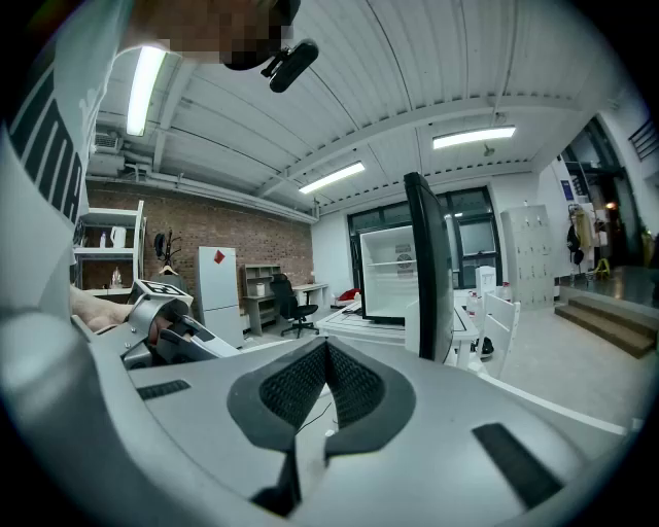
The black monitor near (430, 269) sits 25 cm from the camera.
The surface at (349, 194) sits 367 cm from the camera.
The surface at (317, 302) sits 382 cm from the camera.
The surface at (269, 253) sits 331 cm from the camera.
